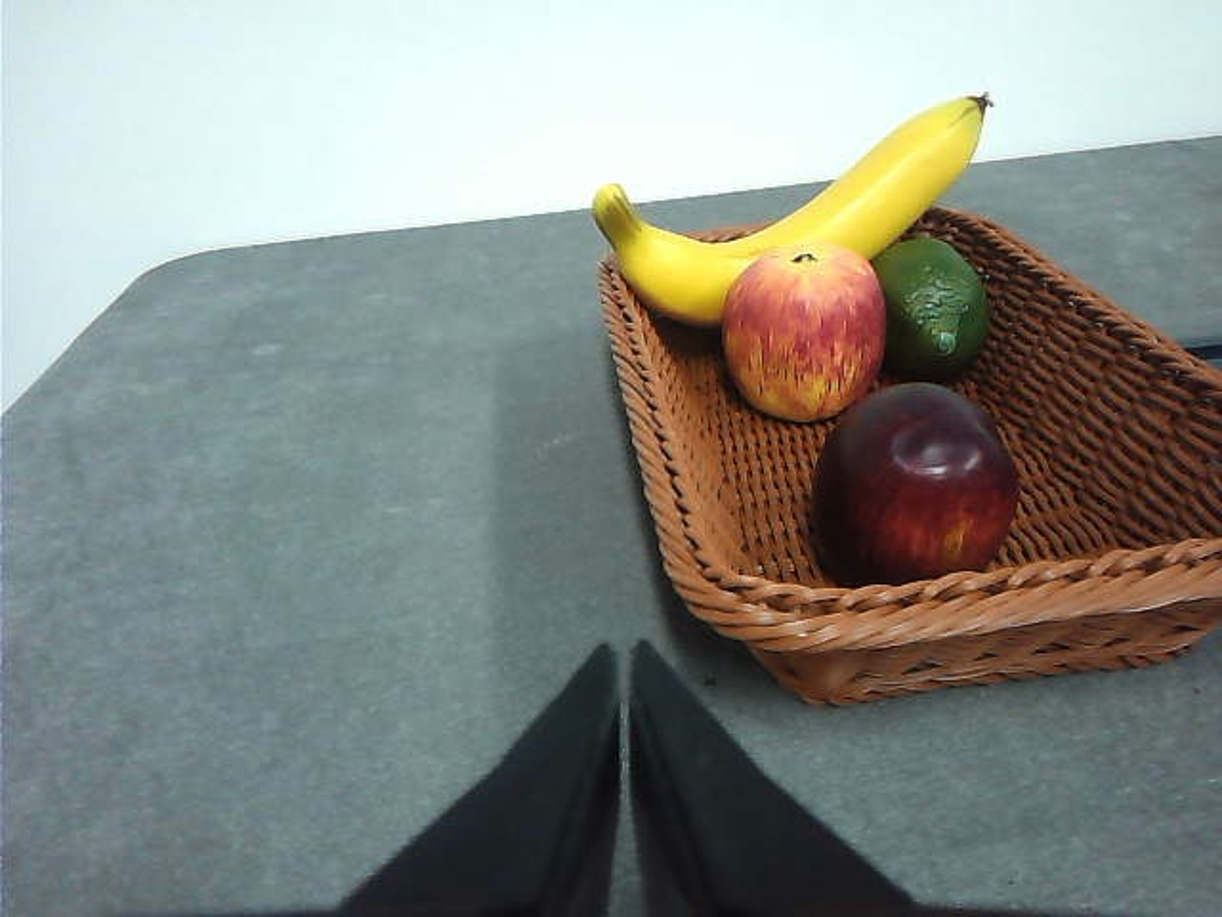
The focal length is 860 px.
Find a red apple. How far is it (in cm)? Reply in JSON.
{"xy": [804, 331], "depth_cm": 34.3}
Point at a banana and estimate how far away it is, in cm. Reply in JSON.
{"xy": [820, 209], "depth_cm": 40.6}
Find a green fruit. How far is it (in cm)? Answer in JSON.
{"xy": [930, 302], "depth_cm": 37.1}
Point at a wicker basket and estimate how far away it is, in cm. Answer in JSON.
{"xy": [919, 614], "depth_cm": 20.7}
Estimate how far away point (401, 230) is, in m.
0.69
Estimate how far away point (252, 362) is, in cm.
49.7
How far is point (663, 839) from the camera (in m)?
0.09
